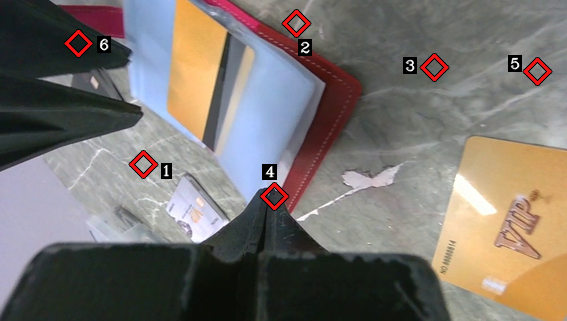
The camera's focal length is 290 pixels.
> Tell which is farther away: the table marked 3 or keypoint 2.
Between the table marked 3 and keypoint 2, the one lying at greater depth is keypoint 2.
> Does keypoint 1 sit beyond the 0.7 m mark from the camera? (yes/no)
no
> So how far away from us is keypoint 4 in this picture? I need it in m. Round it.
The camera is separated from keypoint 4 by 0.13 m.
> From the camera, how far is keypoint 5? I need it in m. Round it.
From the lens, keypoint 5 is about 0.09 m away.
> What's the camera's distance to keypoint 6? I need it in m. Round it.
The distance between the lens and keypoint 6 is 0.16 m.
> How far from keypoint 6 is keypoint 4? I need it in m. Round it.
Measured point to point, keypoint 4 and keypoint 6 are 0.14 m apart.
